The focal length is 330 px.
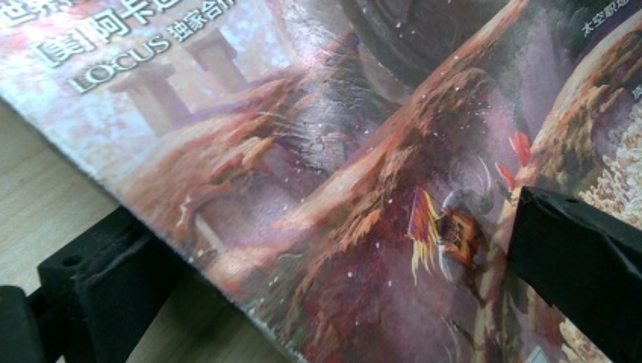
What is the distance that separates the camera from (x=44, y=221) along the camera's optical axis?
0.292 feet

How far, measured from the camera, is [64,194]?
0.094 m

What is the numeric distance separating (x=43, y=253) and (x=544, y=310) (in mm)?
131

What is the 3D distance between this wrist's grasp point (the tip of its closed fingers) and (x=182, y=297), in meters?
0.058

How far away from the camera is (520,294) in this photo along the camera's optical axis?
83mm

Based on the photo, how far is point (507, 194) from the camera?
0.306ft

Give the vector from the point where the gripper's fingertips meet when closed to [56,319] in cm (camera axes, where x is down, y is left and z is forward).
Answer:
(1.6, 5.4, -5.8)

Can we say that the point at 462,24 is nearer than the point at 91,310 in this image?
No

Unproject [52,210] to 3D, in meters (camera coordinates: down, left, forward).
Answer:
(0.008, 0.075, 0.091)

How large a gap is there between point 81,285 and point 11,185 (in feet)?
0.202

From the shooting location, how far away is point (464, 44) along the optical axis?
0.333 ft

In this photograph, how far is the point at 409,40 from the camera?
99mm

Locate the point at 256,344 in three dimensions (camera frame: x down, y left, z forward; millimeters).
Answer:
(43, 17, 87)

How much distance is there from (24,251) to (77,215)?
14 millimetres

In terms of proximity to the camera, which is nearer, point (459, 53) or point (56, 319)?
point (56, 319)

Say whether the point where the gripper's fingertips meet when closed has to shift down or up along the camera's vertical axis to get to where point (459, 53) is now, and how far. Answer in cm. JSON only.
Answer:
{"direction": "up", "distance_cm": 4.7}

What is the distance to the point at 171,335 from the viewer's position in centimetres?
8.3

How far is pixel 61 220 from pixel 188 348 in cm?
5.0

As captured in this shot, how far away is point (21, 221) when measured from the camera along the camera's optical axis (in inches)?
3.45

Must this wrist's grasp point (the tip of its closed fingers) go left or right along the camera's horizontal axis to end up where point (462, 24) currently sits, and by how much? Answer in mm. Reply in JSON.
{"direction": "right", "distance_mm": 35}

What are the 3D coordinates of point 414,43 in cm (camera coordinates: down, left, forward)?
(-4.2, -2.8, 9.9)

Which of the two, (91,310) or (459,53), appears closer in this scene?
(91,310)

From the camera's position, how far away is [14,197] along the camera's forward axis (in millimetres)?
90

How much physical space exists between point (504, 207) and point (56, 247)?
0.122m
